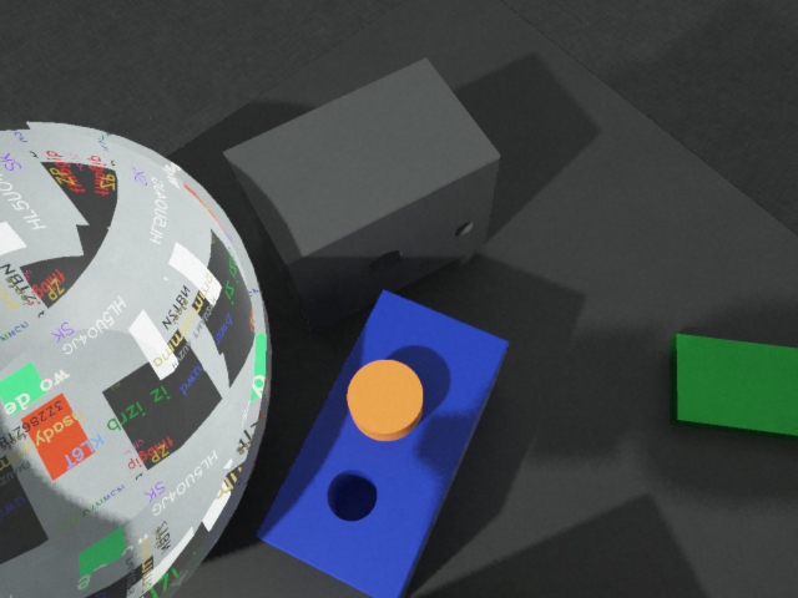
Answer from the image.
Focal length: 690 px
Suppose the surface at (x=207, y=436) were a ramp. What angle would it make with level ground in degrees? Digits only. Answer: 44
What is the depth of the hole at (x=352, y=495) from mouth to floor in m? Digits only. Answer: 0.02
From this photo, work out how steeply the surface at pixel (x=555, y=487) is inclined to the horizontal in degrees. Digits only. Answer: 0
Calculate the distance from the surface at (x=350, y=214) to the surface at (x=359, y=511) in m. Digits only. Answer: 0.09
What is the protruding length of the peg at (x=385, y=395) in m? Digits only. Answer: 0.01
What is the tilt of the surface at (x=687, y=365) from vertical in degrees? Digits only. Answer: 90
